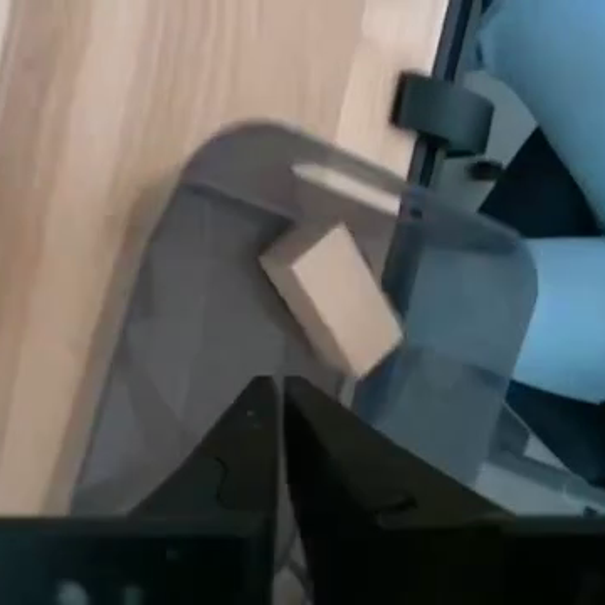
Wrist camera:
measured depth of the tan block seen at (336, 303): 22 cm
left/right shift for the tan block seen at (336, 303): 3 cm right
